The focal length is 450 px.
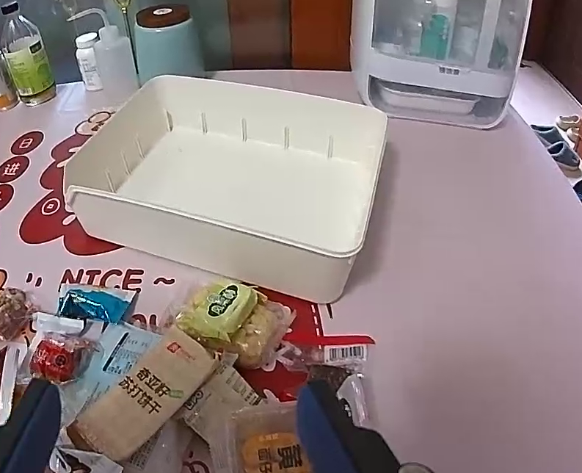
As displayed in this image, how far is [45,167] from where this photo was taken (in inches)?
22.22

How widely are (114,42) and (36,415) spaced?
0.67m

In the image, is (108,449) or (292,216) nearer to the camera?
(108,449)

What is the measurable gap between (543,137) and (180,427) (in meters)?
2.37

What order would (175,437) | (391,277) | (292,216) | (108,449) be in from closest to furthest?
(108,449), (175,437), (391,277), (292,216)

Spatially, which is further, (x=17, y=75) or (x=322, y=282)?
(x=17, y=75)

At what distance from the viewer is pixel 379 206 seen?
0.54 meters

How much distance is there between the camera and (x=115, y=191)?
0.52m

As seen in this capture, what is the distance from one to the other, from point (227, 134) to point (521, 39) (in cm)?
46.4

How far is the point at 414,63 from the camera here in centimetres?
58.7

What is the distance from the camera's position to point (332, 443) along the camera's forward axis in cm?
9.9

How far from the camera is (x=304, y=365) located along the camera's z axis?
38.7cm

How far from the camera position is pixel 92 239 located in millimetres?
474

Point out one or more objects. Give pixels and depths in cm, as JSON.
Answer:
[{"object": "yellow biscuit pack", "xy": [277, 471], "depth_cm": 28.3}]

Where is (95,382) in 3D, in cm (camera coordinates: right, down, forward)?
(-15.8, 12.1, 33.1)

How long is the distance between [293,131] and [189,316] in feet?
0.98

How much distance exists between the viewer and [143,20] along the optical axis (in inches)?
24.45

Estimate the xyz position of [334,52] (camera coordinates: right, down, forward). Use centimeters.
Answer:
(9.3, -33.4, 77.7)
